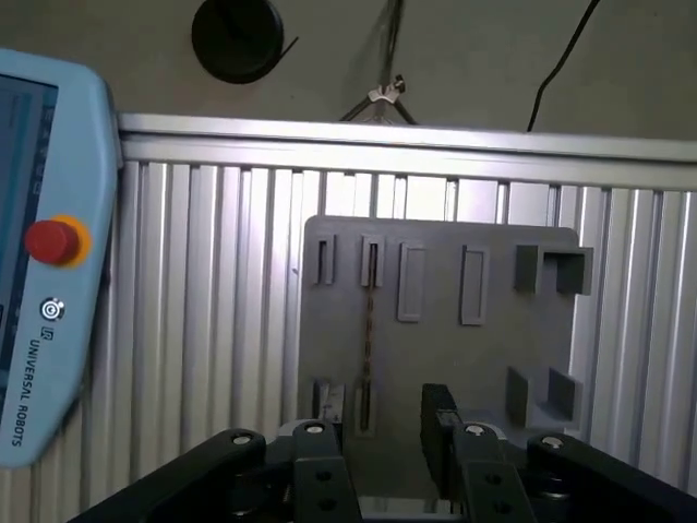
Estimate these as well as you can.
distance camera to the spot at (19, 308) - 31 cm
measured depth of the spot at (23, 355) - 30 cm
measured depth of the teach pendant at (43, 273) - 30 cm
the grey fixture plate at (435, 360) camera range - 33 cm
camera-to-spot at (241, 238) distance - 33 cm
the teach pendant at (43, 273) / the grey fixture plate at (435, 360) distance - 29 cm
